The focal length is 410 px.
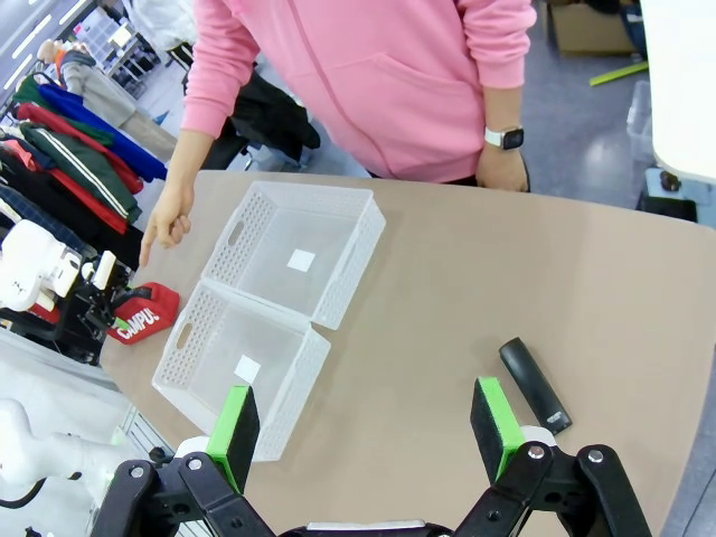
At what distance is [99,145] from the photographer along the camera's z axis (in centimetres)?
159.3

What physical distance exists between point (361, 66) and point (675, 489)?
0.667 meters

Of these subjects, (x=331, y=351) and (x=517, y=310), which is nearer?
(x=517, y=310)

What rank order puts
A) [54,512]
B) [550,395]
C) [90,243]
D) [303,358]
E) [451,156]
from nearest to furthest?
[550,395] < [303,358] < [451,156] < [54,512] < [90,243]

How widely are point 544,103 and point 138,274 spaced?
6.160 feet

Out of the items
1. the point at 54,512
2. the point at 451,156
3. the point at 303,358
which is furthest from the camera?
the point at 54,512

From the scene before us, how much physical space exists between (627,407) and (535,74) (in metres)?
2.013

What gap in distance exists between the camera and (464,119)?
593 millimetres

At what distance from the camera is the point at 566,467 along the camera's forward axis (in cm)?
8.9

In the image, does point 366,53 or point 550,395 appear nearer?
point 550,395

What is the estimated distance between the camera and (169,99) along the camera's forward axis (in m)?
3.940

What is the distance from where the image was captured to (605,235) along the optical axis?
462mm

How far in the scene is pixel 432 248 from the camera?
1.912 ft

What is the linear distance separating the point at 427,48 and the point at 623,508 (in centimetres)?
55.3

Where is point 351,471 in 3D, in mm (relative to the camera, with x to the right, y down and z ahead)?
(-9, 257, 493)

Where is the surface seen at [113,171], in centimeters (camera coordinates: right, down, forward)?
(-117.2, -49.9, 165.5)

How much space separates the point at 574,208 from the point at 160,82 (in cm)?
557.3

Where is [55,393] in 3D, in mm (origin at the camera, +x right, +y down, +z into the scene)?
(-1524, 588, 1578)

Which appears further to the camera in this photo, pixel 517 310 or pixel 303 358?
pixel 303 358

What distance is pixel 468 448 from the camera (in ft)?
1.439

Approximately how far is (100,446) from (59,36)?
528.1 centimetres

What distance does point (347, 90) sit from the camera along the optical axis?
574 millimetres

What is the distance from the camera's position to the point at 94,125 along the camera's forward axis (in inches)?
62.60
